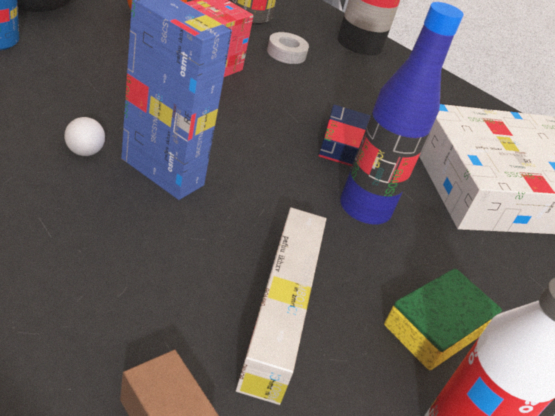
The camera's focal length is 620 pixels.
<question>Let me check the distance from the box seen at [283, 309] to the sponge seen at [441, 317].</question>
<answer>5.8 inches</answer>
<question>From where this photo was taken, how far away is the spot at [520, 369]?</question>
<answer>15.4 inches</answer>
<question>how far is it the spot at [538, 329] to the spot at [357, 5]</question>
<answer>26.4 inches</answer>
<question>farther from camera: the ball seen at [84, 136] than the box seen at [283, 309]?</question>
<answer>Yes</answer>
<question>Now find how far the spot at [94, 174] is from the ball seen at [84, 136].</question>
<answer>1.5 inches</answer>
